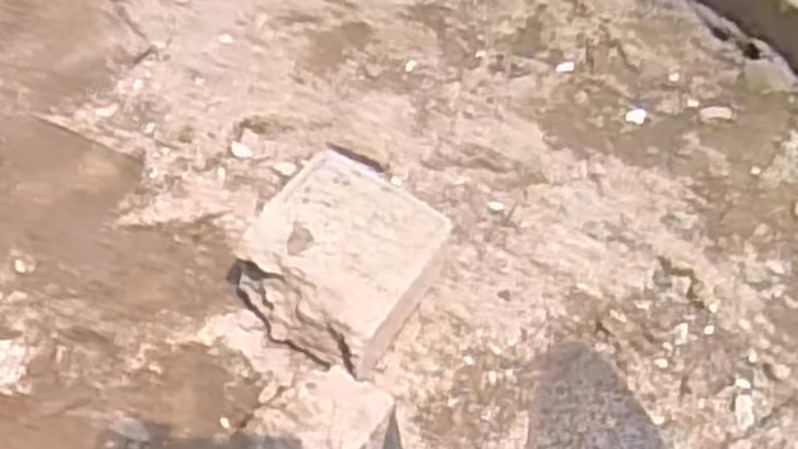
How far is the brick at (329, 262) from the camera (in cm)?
61.5
